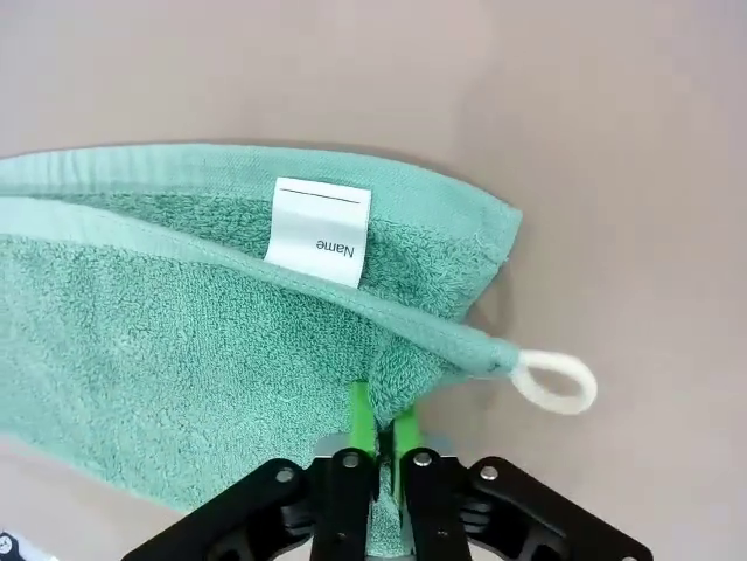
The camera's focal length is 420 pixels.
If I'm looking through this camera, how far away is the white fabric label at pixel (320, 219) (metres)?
Somewhere near 0.130 m.
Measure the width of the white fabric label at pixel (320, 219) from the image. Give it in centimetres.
Roughly 3.1 cm.
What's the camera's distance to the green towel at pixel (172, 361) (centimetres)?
Looks like 14.8 cm.
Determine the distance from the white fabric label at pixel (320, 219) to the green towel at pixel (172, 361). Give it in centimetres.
8.0 cm or so.
